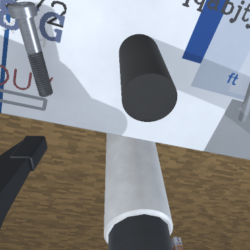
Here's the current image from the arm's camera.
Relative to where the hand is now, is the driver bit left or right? Looks like right.
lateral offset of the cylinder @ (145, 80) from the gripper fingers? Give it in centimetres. Close to 0.6cm left.
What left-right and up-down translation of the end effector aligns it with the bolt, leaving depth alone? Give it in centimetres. Adjust 9.6cm left and 1.8cm up.
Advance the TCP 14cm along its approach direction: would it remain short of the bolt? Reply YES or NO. NO.
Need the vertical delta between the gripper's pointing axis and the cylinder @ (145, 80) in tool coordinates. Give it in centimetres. You need 0.9cm up.
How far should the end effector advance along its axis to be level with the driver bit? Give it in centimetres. 14.6cm from the fingertips.
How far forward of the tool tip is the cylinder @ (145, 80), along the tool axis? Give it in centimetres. Close to 5.2cm.
